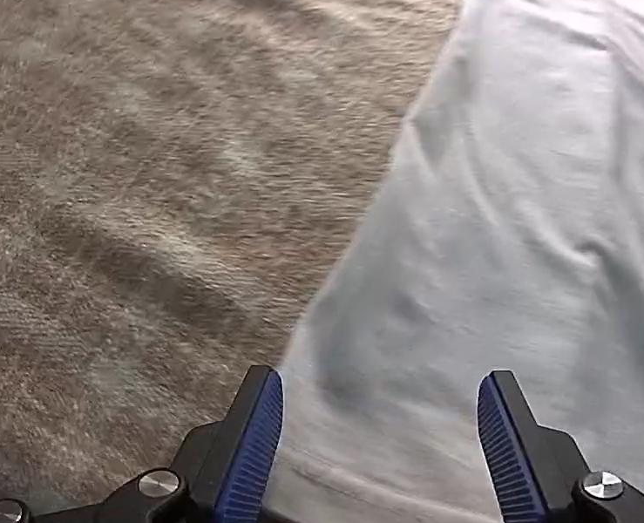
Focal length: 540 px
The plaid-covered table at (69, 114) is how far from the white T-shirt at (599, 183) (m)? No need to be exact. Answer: ~0.20 metres
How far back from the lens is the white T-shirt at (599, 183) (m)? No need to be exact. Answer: ~0.20 metres
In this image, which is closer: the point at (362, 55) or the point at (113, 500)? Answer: the point at (113, 500)
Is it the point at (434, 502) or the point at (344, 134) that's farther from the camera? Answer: the point at (344, 134)
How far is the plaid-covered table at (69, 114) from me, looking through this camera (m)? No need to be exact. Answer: ~0.16 metres
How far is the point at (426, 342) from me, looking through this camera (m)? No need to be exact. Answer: ~0.15 metres
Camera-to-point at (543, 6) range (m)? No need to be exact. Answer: ~0.25 metres
